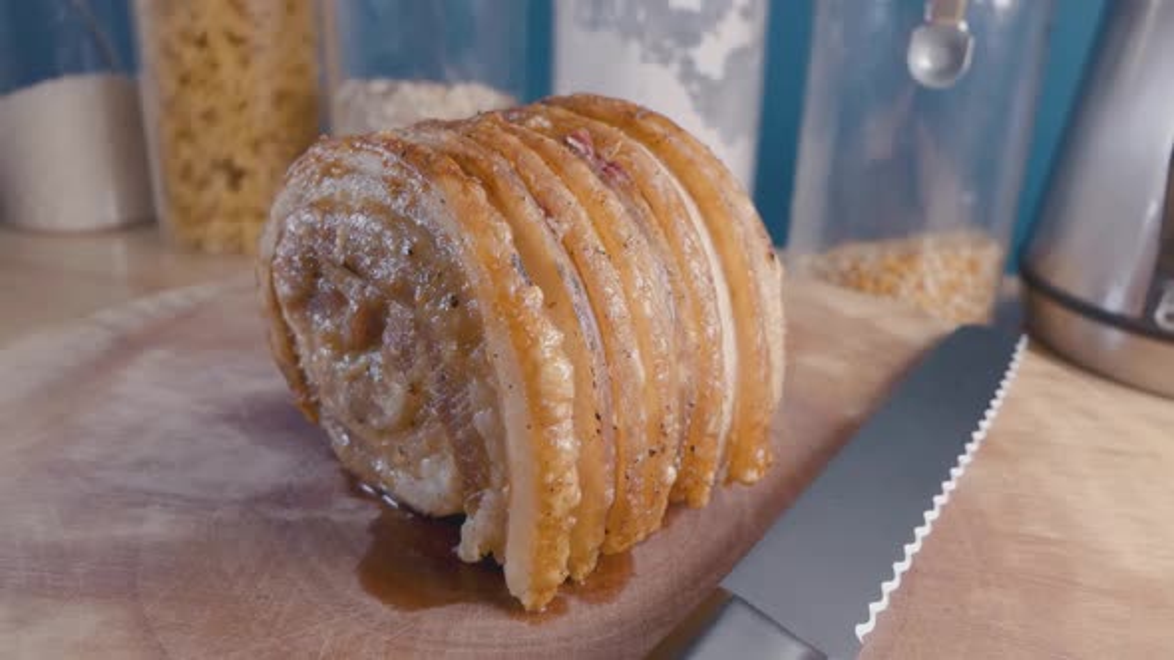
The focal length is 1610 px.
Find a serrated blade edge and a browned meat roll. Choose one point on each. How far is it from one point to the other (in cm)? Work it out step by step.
Serrated blade edge: pixel (944, 492), depth ≈ 51.2 cm
Browned meat roll: pixel (530, 327), depth ≈ 44.1 cm
Gap in the image plane ≈ 13.9 cm
Depth gap = 51.2 - 44.1 = 7.1 cm
Straight-line distance = √(gap in the image plane² + depth gap²) = √(13.9² + 7.1²) = 15.6 cm
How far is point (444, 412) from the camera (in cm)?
47.2
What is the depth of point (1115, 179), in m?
0.646
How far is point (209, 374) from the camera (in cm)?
59.5
